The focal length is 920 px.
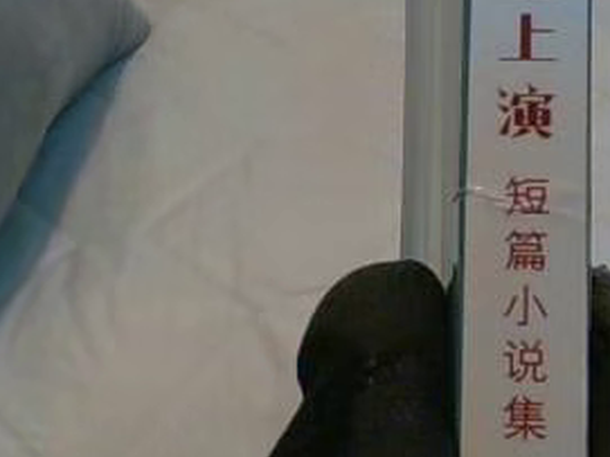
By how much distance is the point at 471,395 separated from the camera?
0.217 ft

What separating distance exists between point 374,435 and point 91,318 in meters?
0.402

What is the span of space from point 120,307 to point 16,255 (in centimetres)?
8.4

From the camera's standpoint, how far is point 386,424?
0.067 m

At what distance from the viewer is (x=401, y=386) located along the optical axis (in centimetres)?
7.1

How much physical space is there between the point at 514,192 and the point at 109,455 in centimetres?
36.3

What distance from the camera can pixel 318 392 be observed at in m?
0.076

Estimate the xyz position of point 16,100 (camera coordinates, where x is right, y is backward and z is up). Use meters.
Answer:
(-0.149, -0.504, 0.067)

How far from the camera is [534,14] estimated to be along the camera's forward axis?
73 millimetres

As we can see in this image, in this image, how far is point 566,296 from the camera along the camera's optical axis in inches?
2.65

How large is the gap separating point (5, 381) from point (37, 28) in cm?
20.4

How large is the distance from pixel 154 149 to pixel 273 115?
0.072 m

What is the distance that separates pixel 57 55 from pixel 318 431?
512 millimetres

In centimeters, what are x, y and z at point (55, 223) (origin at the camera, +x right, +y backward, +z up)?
(-13.3, -51.9, 0.2)

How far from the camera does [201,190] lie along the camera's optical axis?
509 millimetres

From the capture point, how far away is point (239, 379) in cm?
41.0

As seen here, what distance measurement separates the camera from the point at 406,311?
8.1 cm

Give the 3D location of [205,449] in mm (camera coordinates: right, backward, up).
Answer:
(-41, -395, -93)
